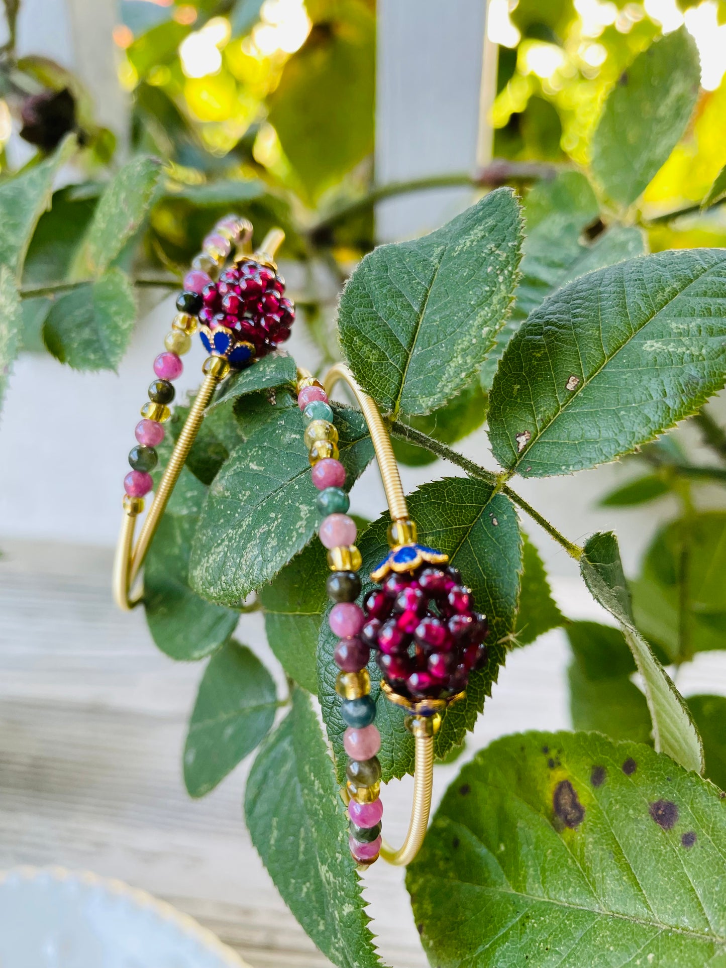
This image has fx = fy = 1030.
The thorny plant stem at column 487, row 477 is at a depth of 13.4 cm.
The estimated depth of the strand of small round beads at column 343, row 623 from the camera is 12.6 cm.
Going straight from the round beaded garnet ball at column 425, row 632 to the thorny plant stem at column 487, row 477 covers 2.5 cm.
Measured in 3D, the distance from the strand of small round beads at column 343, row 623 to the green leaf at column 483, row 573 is 1.9 cm.
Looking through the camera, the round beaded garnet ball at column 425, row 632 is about 12.0 cm away.
